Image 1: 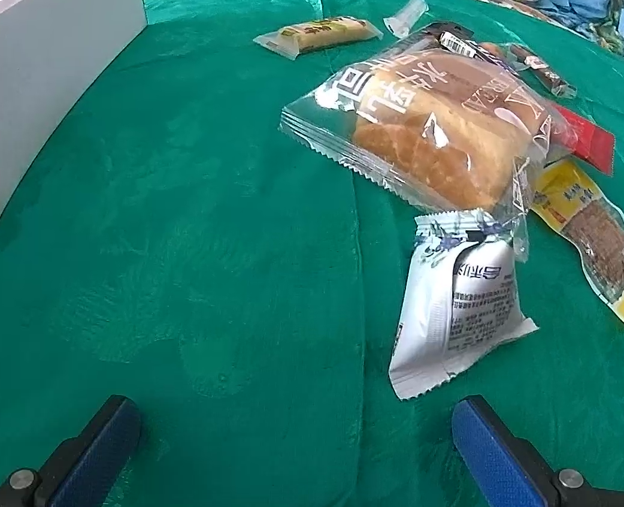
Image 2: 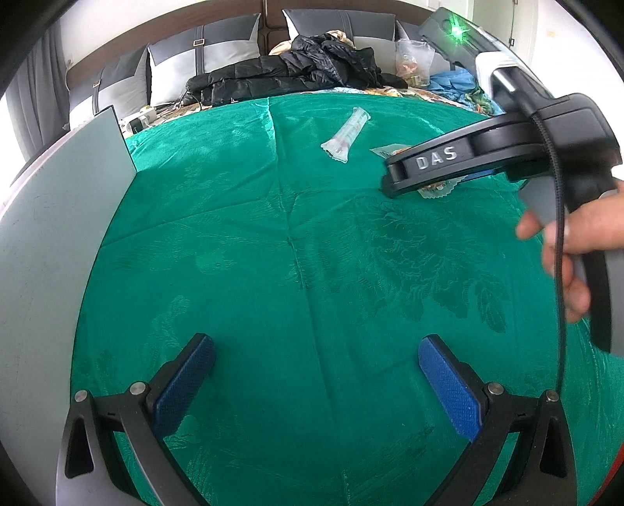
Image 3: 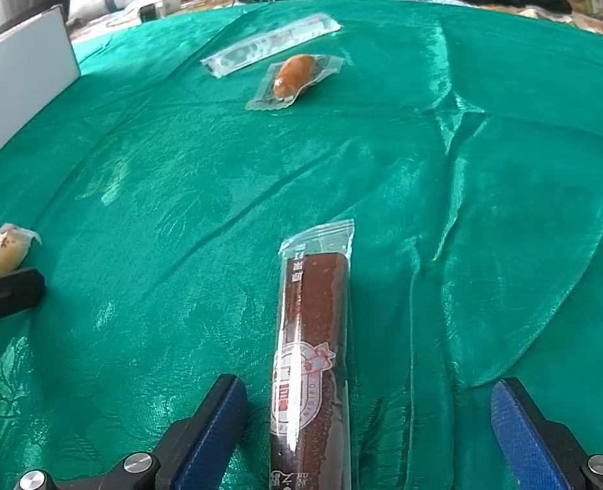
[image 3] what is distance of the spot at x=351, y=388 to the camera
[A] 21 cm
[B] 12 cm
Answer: B
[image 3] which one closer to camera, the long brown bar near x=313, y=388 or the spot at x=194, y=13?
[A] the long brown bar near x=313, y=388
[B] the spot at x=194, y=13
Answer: A
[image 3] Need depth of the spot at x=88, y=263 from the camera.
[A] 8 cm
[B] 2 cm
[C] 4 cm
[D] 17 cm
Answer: D
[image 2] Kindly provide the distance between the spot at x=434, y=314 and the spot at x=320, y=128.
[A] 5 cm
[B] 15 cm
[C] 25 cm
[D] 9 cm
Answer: C
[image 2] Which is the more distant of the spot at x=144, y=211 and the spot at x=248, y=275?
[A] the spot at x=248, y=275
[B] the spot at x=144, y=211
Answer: B
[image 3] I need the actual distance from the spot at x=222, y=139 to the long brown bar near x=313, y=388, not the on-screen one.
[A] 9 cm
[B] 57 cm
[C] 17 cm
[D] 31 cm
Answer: C
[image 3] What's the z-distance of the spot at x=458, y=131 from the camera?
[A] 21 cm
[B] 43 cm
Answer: A
